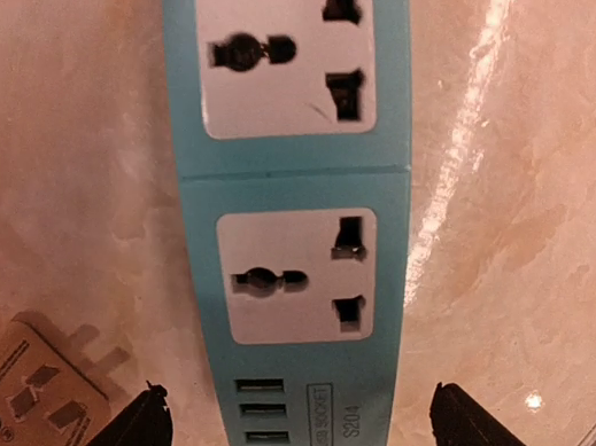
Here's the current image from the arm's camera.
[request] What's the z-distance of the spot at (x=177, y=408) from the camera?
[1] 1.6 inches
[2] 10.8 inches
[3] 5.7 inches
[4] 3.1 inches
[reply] [3] 5.7 inches
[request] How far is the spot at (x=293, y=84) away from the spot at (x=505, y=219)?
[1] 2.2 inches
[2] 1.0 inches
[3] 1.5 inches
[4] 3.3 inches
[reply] [4] 3.3 inches
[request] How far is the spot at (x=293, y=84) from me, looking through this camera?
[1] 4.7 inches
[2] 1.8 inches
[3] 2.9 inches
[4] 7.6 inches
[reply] [3] 2.9 inches
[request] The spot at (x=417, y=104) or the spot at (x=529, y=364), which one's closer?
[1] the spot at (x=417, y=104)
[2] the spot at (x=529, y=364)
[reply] [1] the spot at (x=417, y=104)
